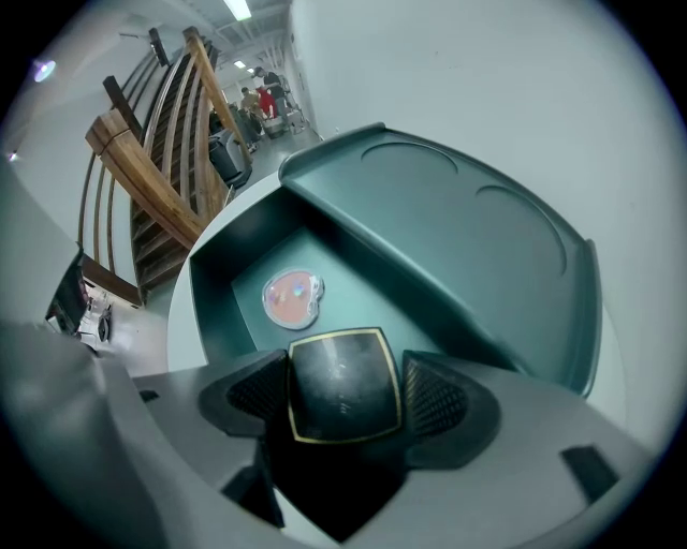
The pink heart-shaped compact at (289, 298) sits 13.0 cm from the camera.
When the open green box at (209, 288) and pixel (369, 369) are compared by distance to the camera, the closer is pixel (369, 369).
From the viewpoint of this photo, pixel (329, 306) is 12.9 cm away.
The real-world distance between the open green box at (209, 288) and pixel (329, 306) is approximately 10.5 cm.
